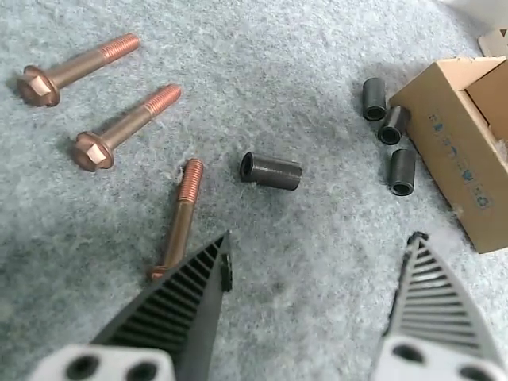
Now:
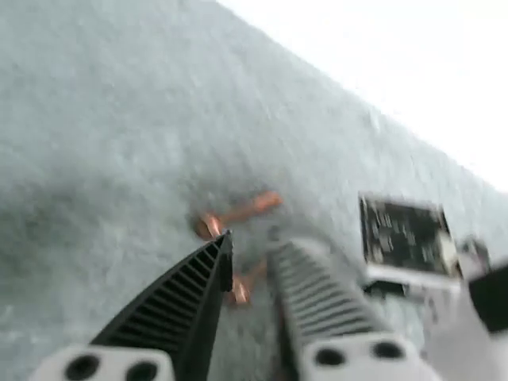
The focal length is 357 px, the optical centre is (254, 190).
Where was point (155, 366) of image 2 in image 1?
on the gripper
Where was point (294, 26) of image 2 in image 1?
out of view
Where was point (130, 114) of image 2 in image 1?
out of view
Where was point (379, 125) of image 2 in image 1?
out of view
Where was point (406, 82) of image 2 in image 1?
out of view
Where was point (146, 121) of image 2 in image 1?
out of view
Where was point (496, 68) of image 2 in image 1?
out of view
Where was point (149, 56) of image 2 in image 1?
out of view
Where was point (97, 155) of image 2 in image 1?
out of view
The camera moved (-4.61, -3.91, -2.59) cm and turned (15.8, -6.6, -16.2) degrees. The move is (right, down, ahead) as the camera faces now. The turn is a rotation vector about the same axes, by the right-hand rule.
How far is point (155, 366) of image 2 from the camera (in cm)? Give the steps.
Same point in image 1: it moves with the camera, so can't triangulate
Depth by eye ~ 7.1 cm
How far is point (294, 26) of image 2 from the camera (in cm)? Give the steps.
Same point in image 1: out of view, so can't triangulate
Depth by eye ~ 38.8 cm
